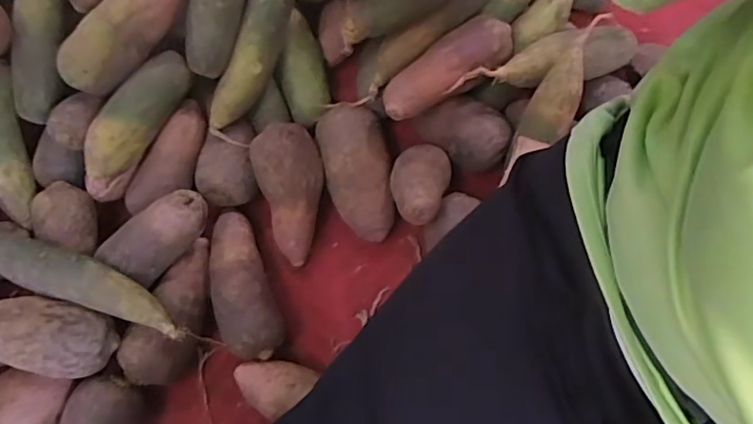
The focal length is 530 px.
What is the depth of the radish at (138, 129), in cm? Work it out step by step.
Edge pixels: (176, 52), (87, 191)
Physical size ≈ 19.0 cm
Size in the image = sqrt((176 - 87)^2 + (191 - 52)^2) = 165 px
Depth = focal length * physical size / size in the image = 530 * 19.0 / 165 = 61.0 cm
